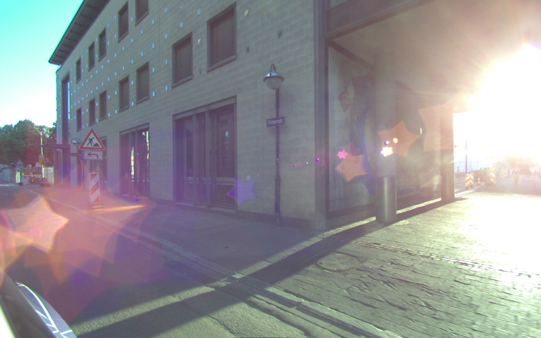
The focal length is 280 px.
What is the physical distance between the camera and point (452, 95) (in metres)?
11.4

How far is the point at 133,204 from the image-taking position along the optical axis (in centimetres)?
1194

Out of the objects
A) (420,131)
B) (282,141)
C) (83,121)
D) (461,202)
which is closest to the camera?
(282,141)

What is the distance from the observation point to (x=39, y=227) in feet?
25.5

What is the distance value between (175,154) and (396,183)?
302 inches

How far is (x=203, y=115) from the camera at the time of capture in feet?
31.4

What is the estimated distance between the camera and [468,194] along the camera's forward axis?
15366mm

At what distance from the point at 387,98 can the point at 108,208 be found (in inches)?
415

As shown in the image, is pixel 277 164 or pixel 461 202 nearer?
pixel 277 164

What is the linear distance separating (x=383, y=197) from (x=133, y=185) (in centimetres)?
1150

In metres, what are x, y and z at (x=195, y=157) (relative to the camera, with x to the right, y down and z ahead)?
(-2.42, -0.34, 9.57)

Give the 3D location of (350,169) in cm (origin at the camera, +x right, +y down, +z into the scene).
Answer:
(209, 3, 695)

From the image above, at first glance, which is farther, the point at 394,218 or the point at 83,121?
the point at 83,121

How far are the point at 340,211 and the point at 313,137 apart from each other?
1.85m

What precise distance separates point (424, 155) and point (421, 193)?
1.57 meters

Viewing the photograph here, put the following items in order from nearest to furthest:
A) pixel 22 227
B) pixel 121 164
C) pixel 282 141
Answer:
pixel 282 141
pixel 22 227
pixel 121 164

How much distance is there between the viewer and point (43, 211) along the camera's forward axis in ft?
36.8

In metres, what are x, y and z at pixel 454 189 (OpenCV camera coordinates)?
(7.91, 0.88, 11.83)

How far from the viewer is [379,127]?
7146mm

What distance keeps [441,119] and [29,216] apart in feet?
53.2

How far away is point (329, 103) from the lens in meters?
6.27

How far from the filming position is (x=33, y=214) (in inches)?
402

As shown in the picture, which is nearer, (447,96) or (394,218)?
(394,218)
